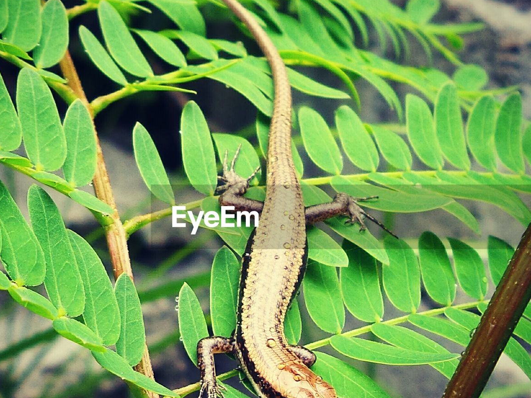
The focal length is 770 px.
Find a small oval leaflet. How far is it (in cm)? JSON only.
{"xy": [56, 254], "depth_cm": 13.1}
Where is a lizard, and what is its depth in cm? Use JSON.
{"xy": [273, 266], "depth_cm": 17.4}
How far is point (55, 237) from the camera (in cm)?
13.1
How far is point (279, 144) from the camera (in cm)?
17.8
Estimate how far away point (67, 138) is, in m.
0.145
